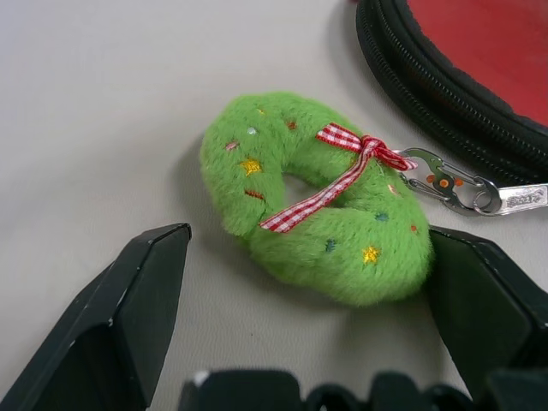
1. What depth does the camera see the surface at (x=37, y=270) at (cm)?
10.3
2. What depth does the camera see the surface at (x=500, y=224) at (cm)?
11.5
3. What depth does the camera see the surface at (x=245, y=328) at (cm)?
9.7
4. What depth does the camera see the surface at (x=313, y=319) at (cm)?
9.8
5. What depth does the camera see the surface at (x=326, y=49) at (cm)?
15.8
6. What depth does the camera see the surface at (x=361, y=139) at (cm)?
10.4
